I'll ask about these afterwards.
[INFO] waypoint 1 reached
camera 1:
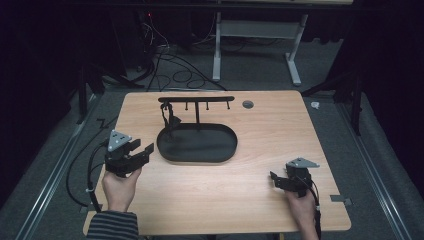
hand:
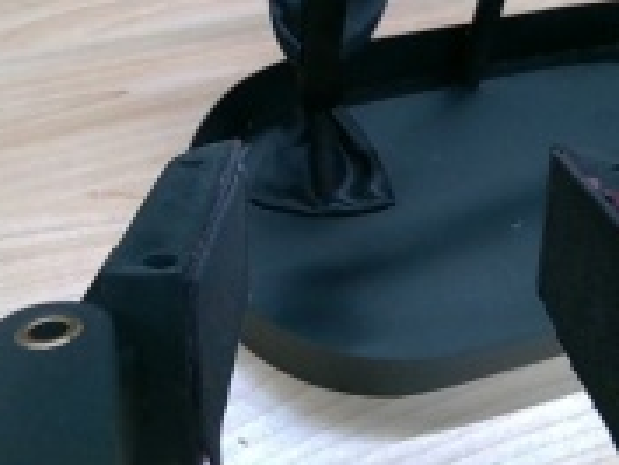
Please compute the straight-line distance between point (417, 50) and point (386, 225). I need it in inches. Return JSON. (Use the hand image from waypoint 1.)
{"result_in": 3.5}

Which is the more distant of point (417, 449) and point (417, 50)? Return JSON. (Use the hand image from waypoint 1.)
{"result": "point (417, 50)"}

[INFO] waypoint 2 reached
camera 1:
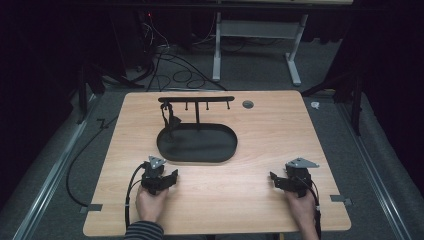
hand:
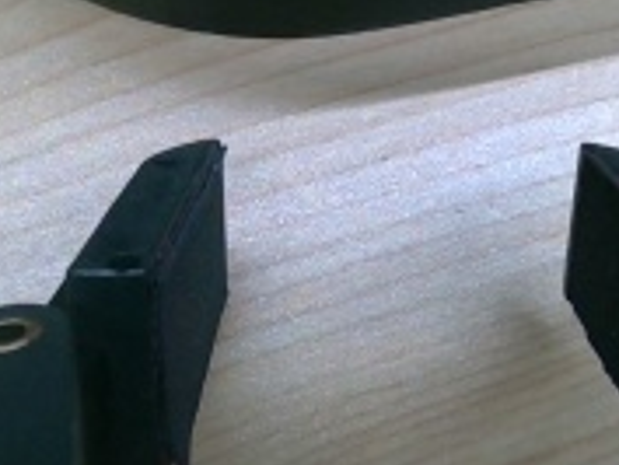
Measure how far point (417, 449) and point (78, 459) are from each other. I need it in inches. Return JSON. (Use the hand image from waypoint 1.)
{"result_in": 8.7}

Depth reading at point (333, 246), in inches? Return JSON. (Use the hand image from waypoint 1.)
{"result_in": 12.1}

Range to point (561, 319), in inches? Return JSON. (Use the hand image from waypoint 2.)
{"result_in": 4.4}

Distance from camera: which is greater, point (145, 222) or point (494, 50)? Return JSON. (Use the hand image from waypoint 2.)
{"result": "point (494, 50)"}

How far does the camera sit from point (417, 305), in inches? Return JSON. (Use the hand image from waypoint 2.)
{"result_in": 4.4}

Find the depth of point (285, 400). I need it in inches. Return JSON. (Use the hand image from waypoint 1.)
{"result_in": 10.7}

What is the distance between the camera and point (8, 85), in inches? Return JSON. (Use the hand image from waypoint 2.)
{"result_in": 4.8}

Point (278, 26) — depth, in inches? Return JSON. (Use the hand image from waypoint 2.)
{"result_in": 4.9}

